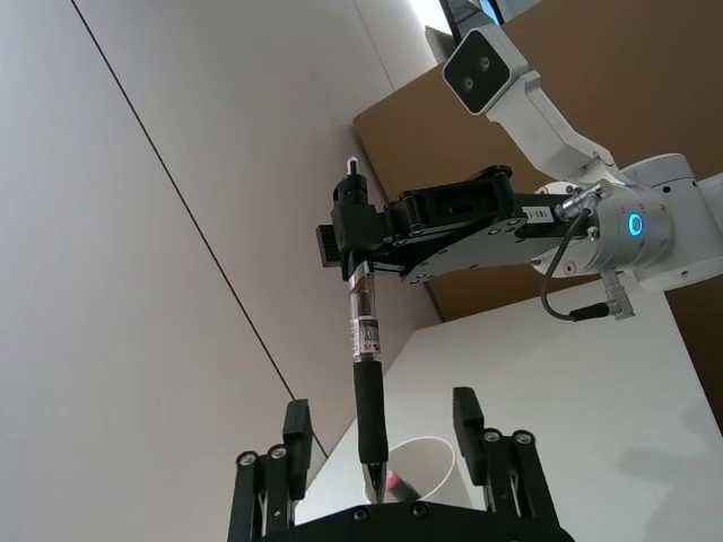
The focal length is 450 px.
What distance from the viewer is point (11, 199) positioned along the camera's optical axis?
441 mm

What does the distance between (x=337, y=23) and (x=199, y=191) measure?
0.872 m

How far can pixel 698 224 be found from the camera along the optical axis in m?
0.283

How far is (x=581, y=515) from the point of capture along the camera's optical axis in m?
0.393

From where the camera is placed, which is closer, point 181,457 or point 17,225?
point 17,225

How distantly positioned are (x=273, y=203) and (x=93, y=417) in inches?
17.48

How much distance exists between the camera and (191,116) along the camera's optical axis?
0.683 m

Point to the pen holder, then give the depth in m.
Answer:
[427,466], 0.415 m

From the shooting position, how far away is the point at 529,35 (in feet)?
2.826

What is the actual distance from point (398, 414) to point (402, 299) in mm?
376

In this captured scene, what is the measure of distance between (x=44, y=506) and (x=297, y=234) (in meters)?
0.524

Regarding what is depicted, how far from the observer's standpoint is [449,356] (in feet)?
2.796

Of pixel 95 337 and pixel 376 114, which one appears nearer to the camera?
pixel 95 337

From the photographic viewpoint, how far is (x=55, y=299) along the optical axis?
444 millimetres

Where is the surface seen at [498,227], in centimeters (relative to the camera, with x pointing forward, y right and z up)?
(19.3, 5.9, 1.6)

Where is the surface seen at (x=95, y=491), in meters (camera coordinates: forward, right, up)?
(0.417, -0.254, -0.216)

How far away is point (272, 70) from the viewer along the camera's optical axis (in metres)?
0.905

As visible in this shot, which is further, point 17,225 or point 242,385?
point 242,385
